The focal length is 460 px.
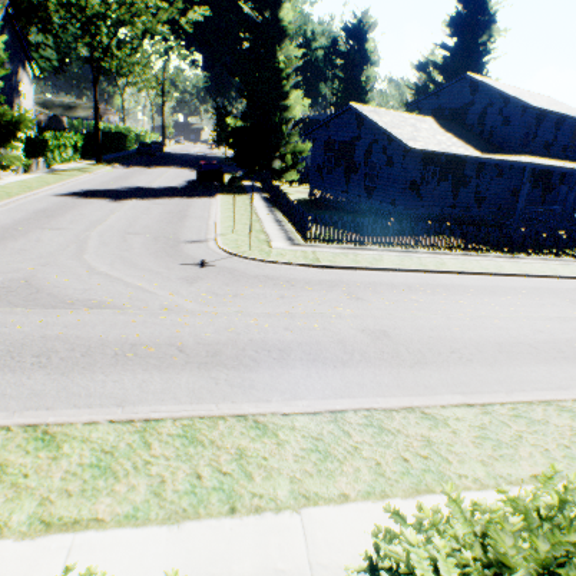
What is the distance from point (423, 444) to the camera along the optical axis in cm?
635

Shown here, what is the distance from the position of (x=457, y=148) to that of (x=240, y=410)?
25263mm

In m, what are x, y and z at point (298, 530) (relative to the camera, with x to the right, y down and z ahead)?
(0.14, 2.60, 4.87)

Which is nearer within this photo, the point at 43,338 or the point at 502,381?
the point at 502,381

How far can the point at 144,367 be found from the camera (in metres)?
8.39

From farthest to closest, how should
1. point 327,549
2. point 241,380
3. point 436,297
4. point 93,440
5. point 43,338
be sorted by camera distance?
point 436,297, point 43,338, point 241,380, point 93,440, point 327,549

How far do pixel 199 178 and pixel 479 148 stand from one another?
20393mm

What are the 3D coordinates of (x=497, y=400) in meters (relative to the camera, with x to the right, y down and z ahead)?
(3.72, 1.99, 7.62)

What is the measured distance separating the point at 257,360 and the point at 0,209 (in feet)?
55.0

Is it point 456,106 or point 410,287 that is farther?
point 456,106

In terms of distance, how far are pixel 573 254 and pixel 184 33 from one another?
200 feet

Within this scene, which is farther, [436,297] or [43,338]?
[436,297]

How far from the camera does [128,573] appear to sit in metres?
4.40

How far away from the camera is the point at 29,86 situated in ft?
138

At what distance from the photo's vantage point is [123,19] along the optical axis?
3684 centimetres

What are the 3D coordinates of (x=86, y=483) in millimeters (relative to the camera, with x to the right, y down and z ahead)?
(-2228, 2216, 5498)

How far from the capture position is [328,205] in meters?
32.4

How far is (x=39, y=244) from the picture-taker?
1576cm

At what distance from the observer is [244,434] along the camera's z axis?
645 centimetres

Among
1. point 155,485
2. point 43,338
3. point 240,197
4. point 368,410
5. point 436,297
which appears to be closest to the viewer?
point 155,485

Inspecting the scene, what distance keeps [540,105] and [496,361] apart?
90.5 feet

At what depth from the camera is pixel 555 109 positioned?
29.9 metres

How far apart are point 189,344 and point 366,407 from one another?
3.89 meters
